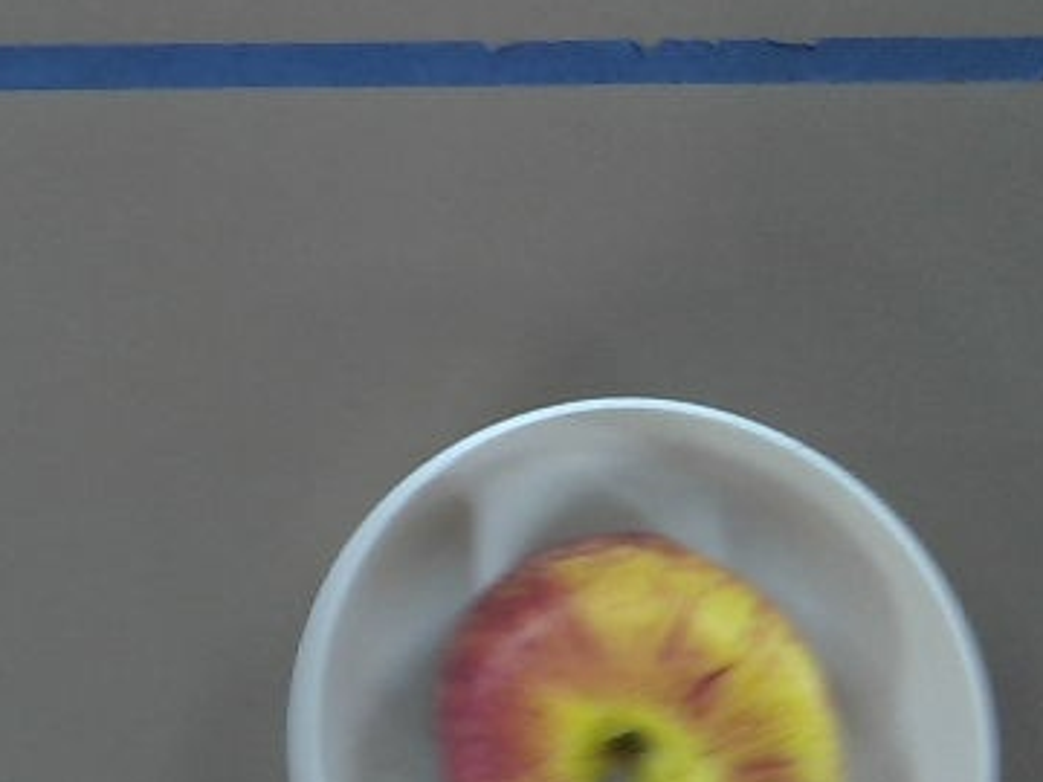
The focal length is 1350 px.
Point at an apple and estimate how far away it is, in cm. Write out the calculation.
Location: (641, 751)
Endpoints: (441, 735), (838, 735)
Apparent span = 838 - 441 = 397 px
Real span ≈ 7.7 cm
Depth = focal length × real span / apparent span = 1350 × 7.7 / 397 = 26.2 cm
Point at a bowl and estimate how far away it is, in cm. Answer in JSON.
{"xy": [705, 476], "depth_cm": 29.0}
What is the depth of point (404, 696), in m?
0.285
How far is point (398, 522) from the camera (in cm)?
28.2
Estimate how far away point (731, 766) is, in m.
0.254
